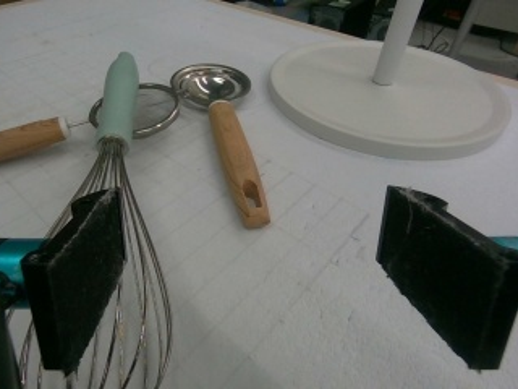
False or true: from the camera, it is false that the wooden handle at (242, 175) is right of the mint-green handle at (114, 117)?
false

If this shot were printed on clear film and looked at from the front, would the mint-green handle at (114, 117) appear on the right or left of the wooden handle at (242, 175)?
left

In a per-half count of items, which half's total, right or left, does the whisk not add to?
right

